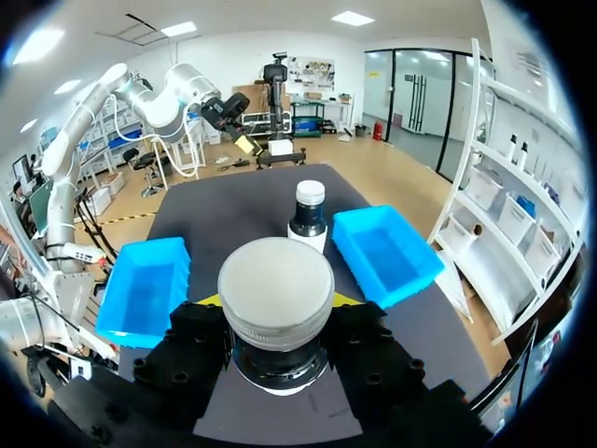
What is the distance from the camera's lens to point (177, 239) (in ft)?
1.182

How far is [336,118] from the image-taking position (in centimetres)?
426.9

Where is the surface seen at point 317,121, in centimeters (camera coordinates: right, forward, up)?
(66.0, 392.9, 211.7)

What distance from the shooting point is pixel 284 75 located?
201.3 cm

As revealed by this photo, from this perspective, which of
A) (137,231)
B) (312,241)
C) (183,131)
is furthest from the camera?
(137,231)

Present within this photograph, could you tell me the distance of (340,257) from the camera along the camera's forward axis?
426 mm

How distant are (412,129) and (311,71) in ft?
8.296

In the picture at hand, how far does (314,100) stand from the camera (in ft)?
12.619

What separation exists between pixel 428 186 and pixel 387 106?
2.373 metres

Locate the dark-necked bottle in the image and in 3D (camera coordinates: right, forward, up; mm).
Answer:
(307, 215), at (28, 282, 5)

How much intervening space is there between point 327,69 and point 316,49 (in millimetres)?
560

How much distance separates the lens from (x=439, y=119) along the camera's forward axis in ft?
7.869

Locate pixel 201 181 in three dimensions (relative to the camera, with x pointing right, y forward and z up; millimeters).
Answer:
(-334, 712, 144)

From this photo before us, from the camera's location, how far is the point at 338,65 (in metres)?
3.479

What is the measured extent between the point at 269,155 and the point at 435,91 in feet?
10.712

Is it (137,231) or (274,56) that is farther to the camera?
(274,56)

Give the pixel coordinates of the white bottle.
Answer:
(275, 280)

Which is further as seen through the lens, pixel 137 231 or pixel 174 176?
pixel 174 176

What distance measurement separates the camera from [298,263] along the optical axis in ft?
0.242
